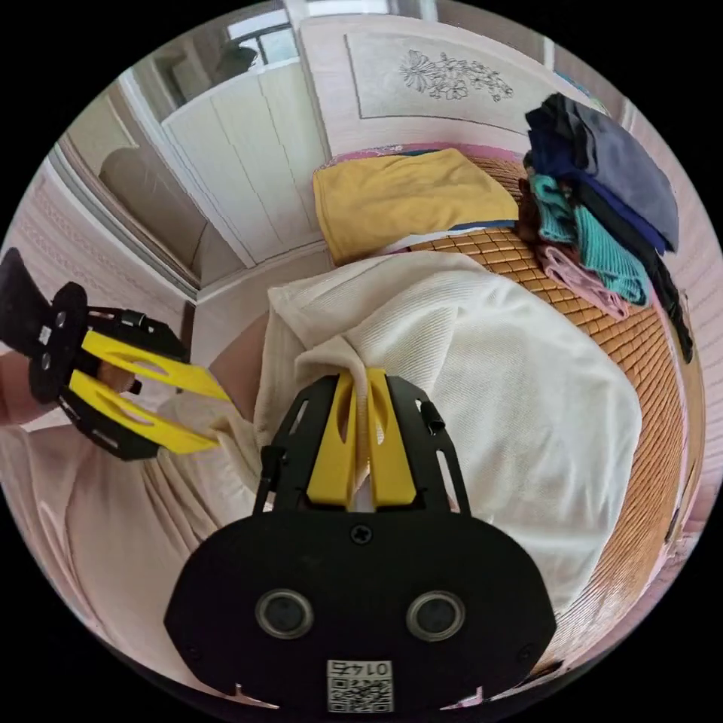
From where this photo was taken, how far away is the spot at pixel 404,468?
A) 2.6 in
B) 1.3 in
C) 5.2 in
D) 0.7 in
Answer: A
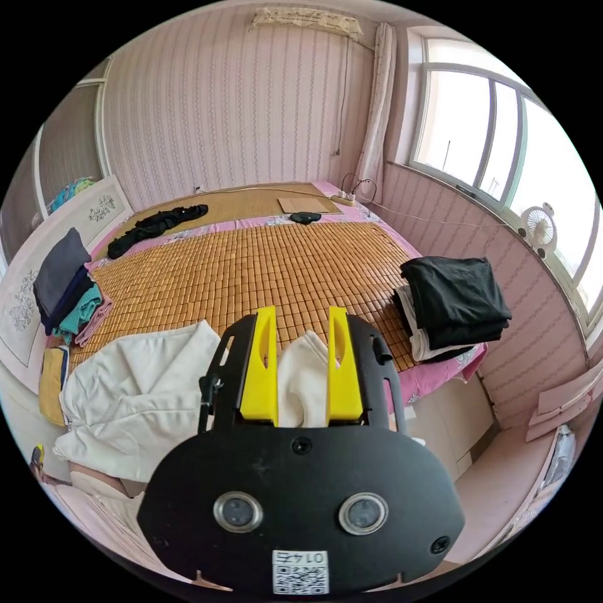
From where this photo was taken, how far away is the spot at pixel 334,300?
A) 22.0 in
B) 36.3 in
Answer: A
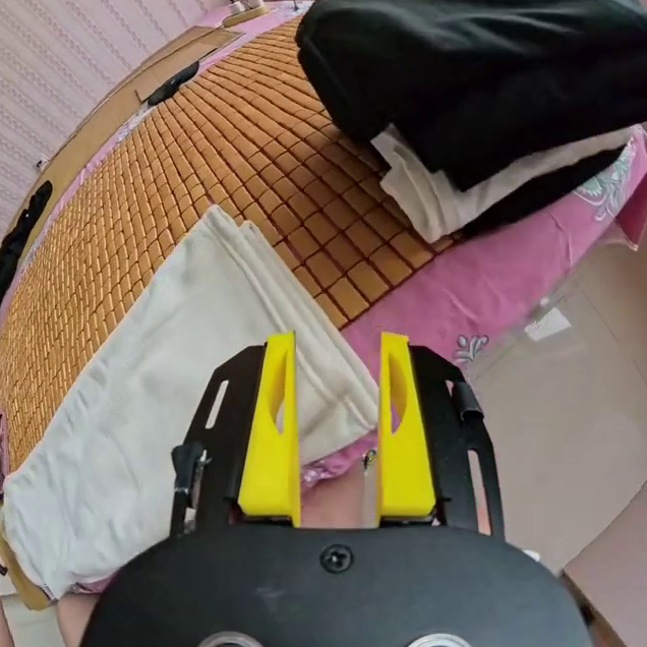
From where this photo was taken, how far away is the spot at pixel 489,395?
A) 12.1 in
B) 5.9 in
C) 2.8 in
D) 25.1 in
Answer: D
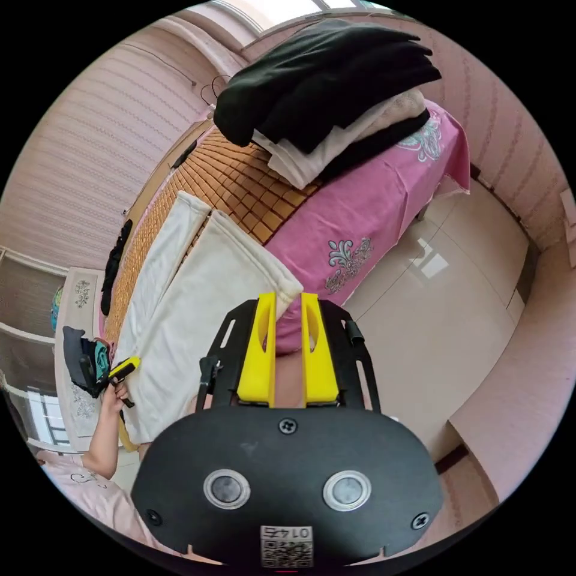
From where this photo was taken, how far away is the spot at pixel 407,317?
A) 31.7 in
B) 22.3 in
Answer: B
